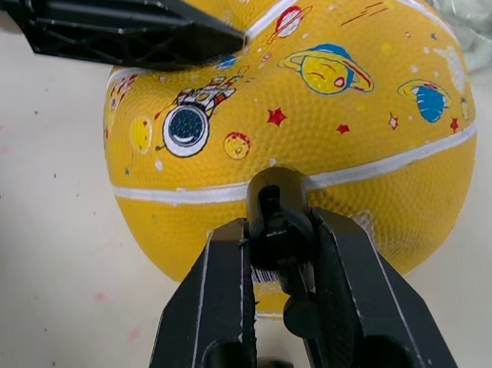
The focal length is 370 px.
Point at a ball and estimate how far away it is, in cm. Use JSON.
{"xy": [346, 91], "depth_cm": 11.8}
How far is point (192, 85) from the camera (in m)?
0.135
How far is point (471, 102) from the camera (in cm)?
14.5
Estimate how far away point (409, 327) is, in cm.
6.1
